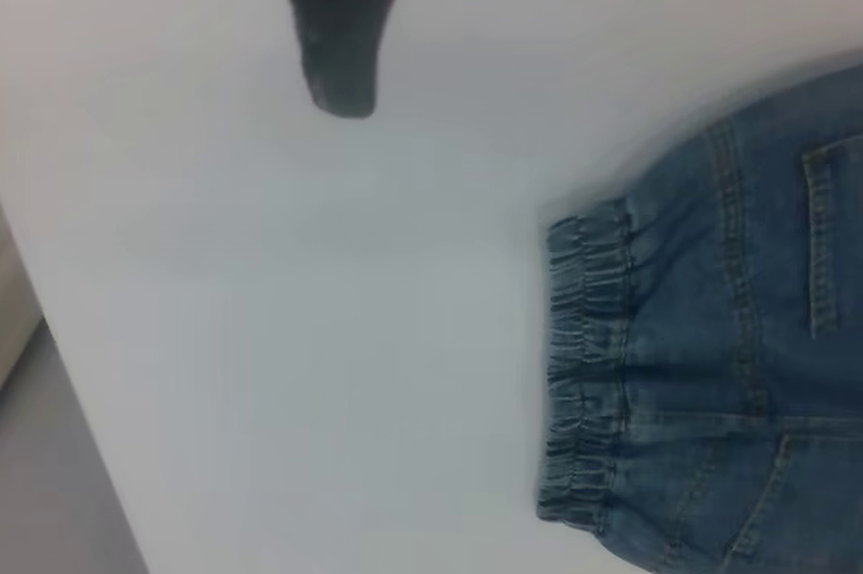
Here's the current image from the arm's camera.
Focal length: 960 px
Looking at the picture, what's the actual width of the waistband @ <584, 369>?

4.1cm

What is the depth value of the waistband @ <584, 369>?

53.0cm

